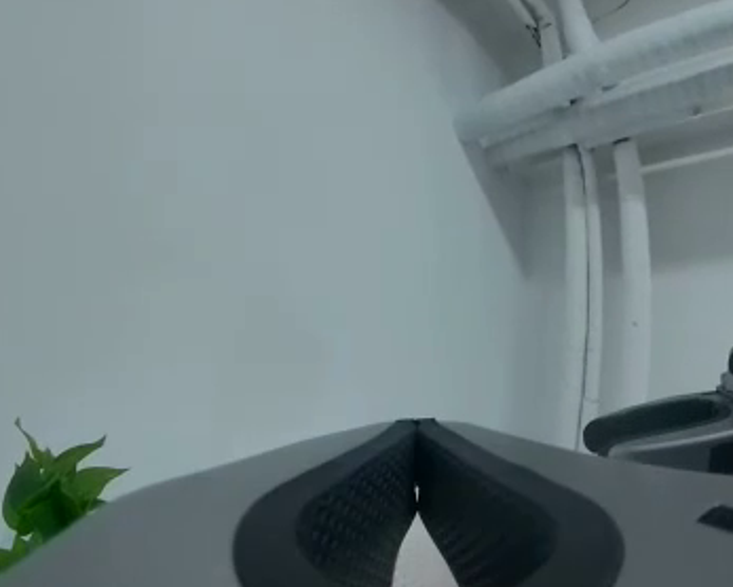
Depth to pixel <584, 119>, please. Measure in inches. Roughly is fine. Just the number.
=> 33
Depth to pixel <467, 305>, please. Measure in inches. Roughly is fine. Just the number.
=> 42
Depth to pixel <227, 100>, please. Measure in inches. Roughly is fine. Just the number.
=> 25
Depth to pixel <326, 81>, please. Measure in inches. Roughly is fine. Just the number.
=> 30
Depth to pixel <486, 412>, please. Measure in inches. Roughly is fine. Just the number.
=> 44
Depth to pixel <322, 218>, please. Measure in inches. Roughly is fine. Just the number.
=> 30
